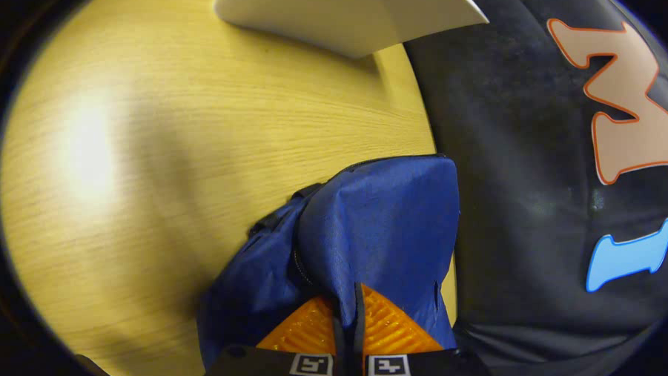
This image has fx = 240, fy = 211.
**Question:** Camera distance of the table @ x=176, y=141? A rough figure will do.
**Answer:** 117 millimetres.

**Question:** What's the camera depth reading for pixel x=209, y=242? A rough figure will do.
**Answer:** 124 millimetres.

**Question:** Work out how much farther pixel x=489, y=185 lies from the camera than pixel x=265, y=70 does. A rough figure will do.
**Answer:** 250 millimetres.

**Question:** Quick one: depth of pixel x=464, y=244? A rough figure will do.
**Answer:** 494 millimetres.

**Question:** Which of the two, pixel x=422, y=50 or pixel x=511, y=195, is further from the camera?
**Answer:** Pixel x=422, y=50.

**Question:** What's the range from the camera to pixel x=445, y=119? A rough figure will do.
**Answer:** 467 millimetres.

